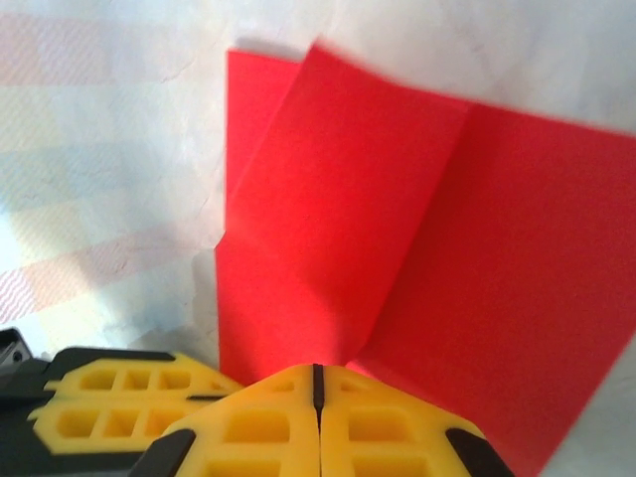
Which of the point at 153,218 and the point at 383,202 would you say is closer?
the point at 383,202

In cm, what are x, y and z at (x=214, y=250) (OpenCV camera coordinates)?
(-3.2, 0.4, 12.7)

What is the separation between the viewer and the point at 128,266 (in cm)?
17.4

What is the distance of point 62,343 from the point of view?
0.973 feet

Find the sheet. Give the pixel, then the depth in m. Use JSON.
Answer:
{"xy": [397, 220], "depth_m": 0.080}

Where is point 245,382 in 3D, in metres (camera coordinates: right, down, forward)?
(-0.024, 0.050, 0.137)

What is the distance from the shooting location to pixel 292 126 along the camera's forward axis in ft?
0.294

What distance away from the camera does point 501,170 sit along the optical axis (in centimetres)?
6.5

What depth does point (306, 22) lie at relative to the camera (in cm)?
8.0

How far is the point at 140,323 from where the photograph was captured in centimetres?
18.5

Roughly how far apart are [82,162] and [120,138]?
41 millimetres

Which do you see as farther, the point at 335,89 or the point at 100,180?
the point at 100,180

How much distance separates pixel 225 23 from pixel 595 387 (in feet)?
0.354

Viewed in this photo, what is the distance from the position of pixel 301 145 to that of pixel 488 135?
0.041m

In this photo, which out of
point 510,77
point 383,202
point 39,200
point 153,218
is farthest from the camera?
point 39,200

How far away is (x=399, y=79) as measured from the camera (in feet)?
0.235

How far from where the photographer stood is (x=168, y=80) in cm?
11.5

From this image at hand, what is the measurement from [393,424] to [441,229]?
37mm
